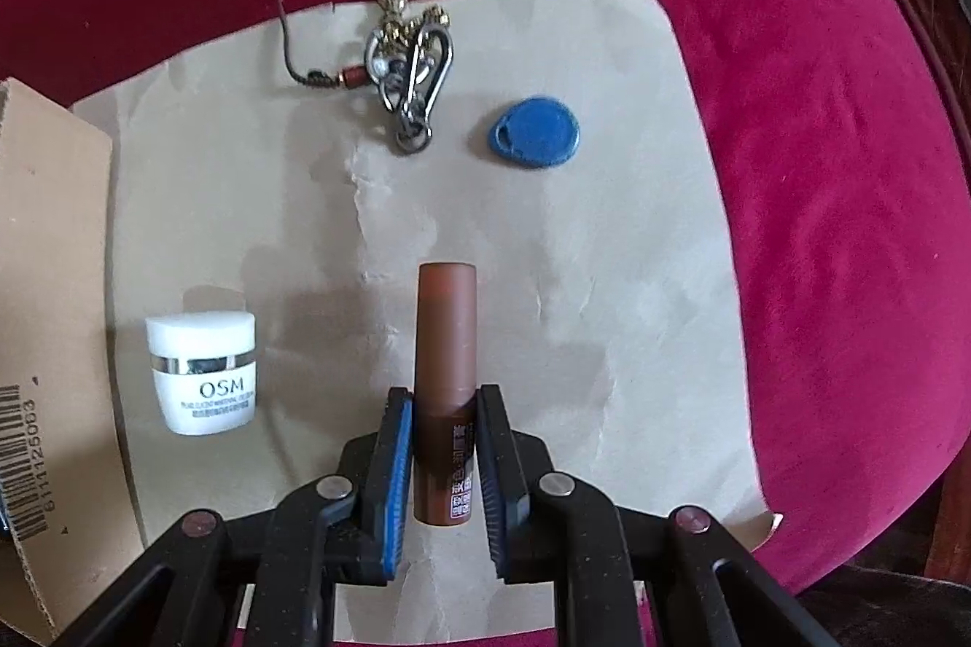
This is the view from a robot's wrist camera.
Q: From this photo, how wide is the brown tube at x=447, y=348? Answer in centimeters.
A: I'd say 1.6 cm.
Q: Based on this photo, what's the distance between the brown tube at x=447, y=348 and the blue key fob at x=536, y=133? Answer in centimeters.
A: Roughly 8.0 cm.
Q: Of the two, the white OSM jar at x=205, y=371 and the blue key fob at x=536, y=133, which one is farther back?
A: The more distant is the blue key fob.
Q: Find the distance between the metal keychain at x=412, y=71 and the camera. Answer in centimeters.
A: 14.2 cm or so.
